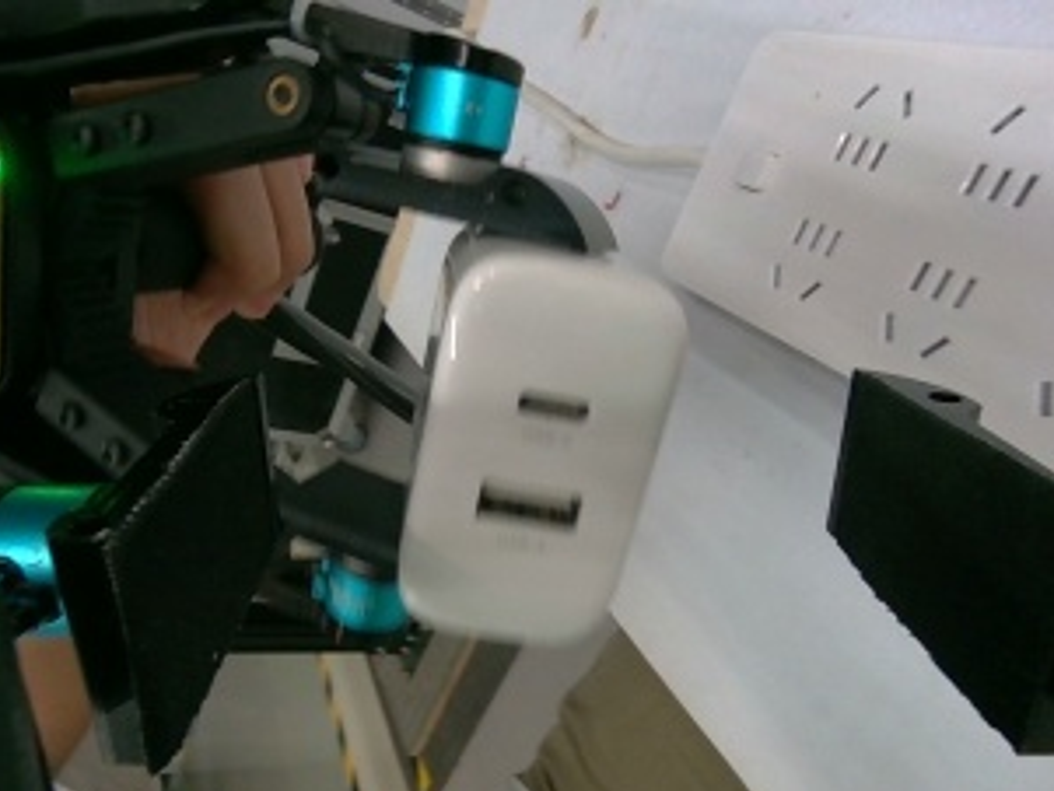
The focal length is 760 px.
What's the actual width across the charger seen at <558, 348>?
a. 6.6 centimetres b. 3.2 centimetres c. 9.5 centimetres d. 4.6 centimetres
b. 3.2 centimetres
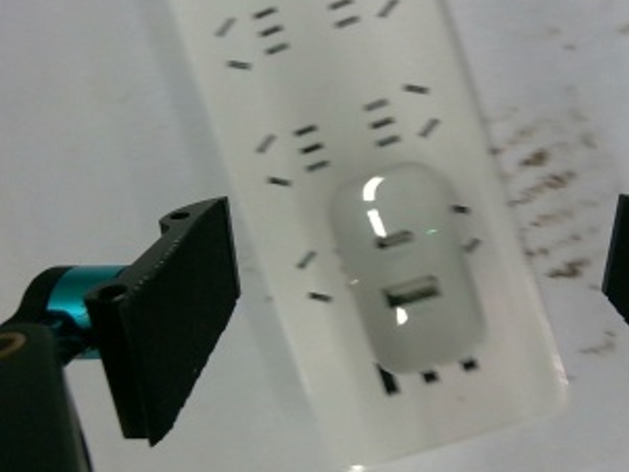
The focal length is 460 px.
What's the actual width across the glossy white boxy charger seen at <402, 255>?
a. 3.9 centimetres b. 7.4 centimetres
a. 3.9 centimetres
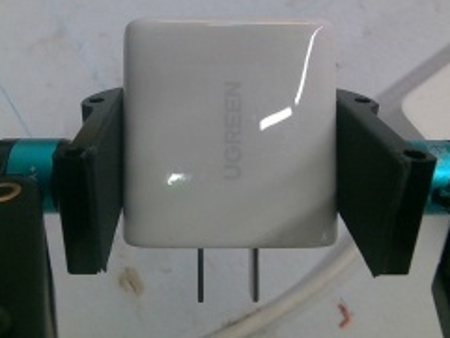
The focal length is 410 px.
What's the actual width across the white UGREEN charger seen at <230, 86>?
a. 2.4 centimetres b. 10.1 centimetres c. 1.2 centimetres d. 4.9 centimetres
d. 4.9 centimetres
